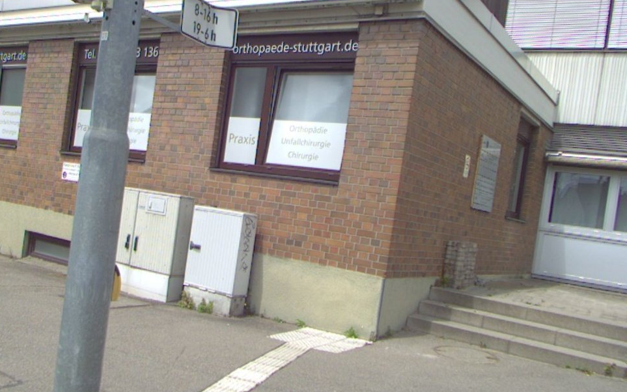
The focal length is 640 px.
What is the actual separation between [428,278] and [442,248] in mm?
503

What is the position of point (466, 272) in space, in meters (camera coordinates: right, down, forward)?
(2.07, 1.02, 9.11)

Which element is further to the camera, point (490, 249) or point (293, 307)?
point (490, 249)

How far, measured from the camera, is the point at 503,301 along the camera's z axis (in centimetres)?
840

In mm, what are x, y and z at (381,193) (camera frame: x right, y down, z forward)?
(748, -18, 7443)

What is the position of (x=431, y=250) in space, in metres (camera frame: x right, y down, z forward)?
(1.50, 0.68, 8.47)

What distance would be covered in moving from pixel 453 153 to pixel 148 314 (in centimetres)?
439

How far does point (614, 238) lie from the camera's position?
1309cm

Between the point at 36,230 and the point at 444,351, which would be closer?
the point at 444,351

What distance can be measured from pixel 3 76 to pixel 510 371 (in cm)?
1000

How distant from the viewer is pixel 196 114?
8.92 meters

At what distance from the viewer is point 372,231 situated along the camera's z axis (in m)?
7.48

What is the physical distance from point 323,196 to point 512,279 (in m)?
5.80

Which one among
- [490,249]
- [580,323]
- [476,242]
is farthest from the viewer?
[490,249]

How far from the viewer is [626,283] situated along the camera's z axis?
43.4ft

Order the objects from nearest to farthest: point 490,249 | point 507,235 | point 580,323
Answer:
point 580,323 → point 490,249 → point 507,235

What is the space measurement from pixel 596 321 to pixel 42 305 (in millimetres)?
6405

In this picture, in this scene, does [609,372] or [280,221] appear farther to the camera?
[280,221]

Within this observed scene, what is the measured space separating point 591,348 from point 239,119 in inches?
196

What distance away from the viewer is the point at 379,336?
731cm

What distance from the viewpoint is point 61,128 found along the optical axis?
1041cm

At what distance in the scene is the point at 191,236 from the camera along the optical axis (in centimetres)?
826

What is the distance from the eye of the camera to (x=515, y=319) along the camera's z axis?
26.5 ft
